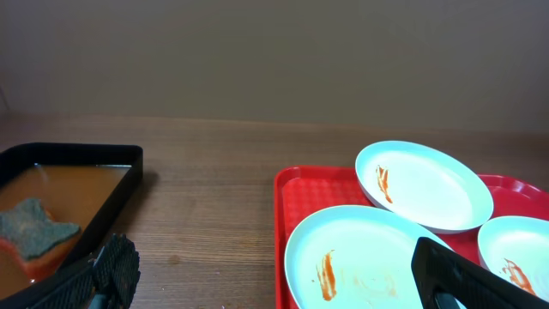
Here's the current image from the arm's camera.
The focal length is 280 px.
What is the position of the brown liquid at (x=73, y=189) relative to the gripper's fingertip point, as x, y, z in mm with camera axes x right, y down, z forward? (-272, 12, 277)
